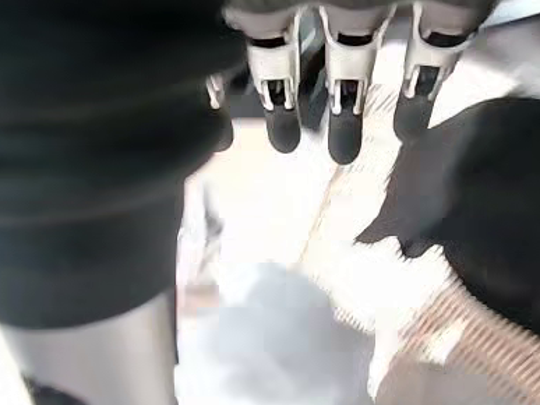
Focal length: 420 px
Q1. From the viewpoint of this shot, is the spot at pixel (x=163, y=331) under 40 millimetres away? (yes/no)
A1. No

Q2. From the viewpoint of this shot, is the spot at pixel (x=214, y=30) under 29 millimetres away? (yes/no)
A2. No

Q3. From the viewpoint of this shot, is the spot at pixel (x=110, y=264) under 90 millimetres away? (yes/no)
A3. Yes

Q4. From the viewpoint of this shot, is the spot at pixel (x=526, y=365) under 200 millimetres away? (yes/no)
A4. No

